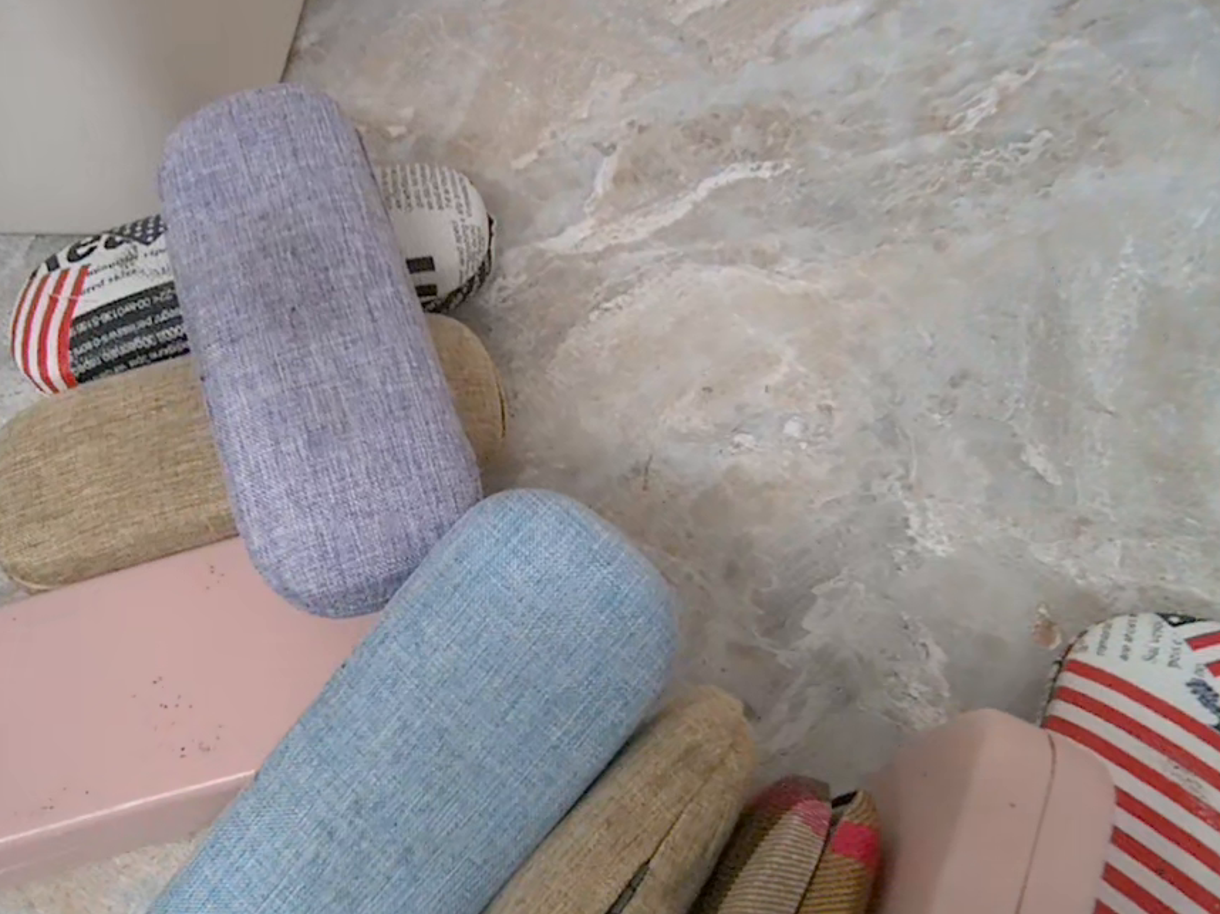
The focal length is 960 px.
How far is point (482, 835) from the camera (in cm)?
21.6
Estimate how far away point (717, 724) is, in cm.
21.7
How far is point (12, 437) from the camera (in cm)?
29.5
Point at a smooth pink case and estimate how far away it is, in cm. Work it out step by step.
Position in the image: (81, 717)
Edges: (81, 583), (155, 843)
Span in the image = sqrt((155 - 81)^2 + (843 - 583)^2) = 270 px
Real span ≈ 7.2 cm
Distance = focal length * real span / span in the image = 960 * 7.2 / 270 = 25.6 cm
